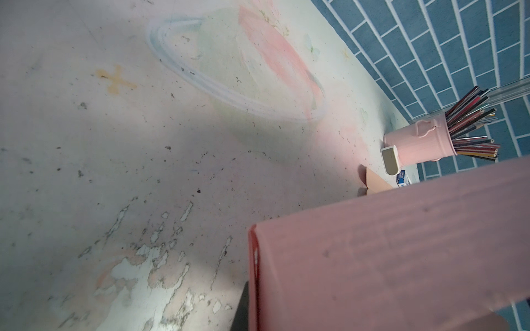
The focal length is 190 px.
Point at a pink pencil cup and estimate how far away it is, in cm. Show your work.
Position in the image: (422, 140)
Edge pixels: (412, 124), (424, 161)
Size in pixels = sqrt((424 - 412)**2 + (161 - 124)**2) = 39 px
Physical size ~ 8.7 cm
Distance = focal length * physical size / size in pixels = 190 * 8.7 / 39 = 42.4 cm
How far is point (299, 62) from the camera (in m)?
0.305
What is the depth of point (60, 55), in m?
0.125
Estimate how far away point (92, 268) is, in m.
0.115
